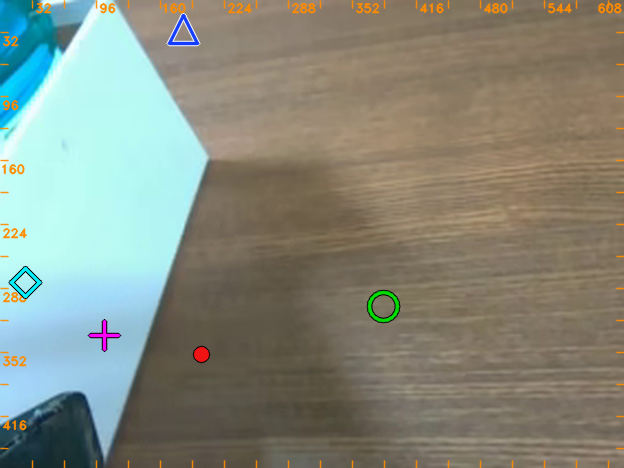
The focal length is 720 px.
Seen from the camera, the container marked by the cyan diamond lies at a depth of 255 millimetres.
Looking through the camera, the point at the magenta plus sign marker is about 291 millimetres away.
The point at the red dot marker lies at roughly 304 millimetres from the camera.
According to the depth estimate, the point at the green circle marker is 288 millimetres from the camera.
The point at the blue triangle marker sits 488 millimetres from the camera.
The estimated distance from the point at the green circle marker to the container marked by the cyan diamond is 124 millimetres.
